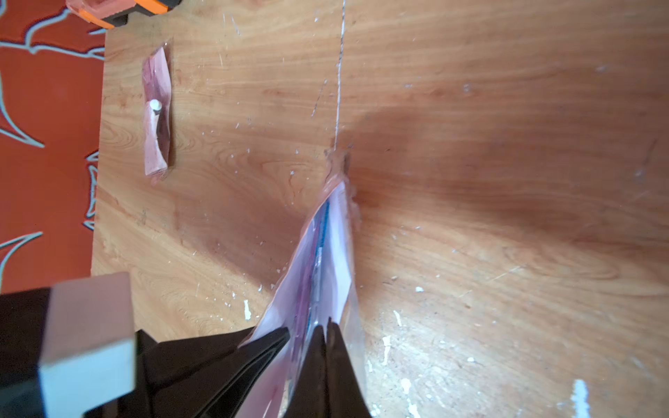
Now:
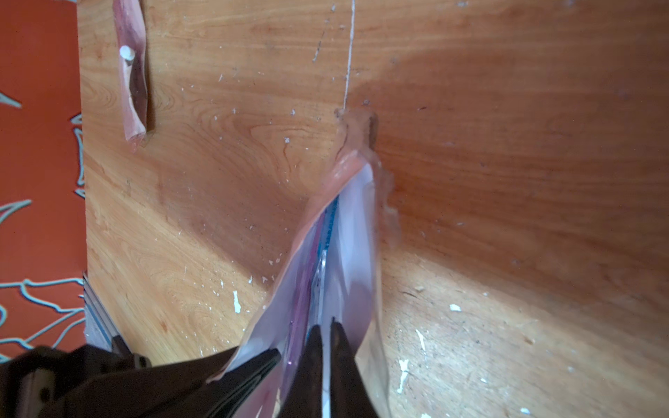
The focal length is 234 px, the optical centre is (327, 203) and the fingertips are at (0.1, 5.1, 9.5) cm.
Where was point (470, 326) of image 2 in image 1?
[430, 301]
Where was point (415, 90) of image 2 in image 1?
[383, 138]
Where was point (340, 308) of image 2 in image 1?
[332, 301]
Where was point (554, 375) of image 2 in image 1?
[485, 328]
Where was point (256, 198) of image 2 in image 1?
[266, 219]
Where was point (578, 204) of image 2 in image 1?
[485, 210]
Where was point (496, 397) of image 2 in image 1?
[452, 354]
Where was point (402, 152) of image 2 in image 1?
[376, 179]
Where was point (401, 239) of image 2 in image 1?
[379, 242]
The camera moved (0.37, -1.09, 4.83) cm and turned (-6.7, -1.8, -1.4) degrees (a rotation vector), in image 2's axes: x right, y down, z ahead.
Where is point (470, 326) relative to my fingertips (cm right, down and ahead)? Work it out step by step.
In image 1: (430, 301)
Lens distortion: small
Corrected for the turn = (430, 301) rotated by (6.7, 1.8, 1.4) degrees = (432, 274)
Shift in y = 274 - 326 = -52 px
Pixels from centre = 274 - 203 = 71 px
Depth = (focal length * move down - pixels from centre * move ahead) / shift = (234 * (-1.09) - 71 * 4.83) / (-52) = (-255.06 - 342.93) / (-52) = -597.99 / (-52) = 11.5 cm
Right of the camera: about 7.0 cm
Down from the camera: about 5.6 cm
Offset = (right, down, depth) - fingertips = (7.0, 5.6, 11.5) - (0.1, 5.1, 9.5) = (6.9, 0.5, 2.0) cm
Between the fingers? no
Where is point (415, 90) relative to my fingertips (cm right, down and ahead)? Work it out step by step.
In image 1: (383, 138)
Lens distortion: small
Corrected for the turn = (383, 138) rotated by (6.7, 1.8, 1.4) degrees = (395, 108)
Shift in x = 395 - 415 = -20 px
Pixels from centre = 395 - 327 = 68 px
Depth = (focal length * move right - pixels from centre * move ahead) / shift = (234 * 0.37 - 68 * 4.83) / (-20) = (86.58 - 328.44) / (-20) = -241.86 / (-20) = 12.1 cm
Right of the camera: about 4.6 cm
Down from the camera: about -5.5 cm
Offset = (right, down, depth) - fingertips = (4.6, -5.5, 12.1) - (0.1, 5.1, 9.5) = (4.5, -10.6, 2.6) cm
Between the fingers? no
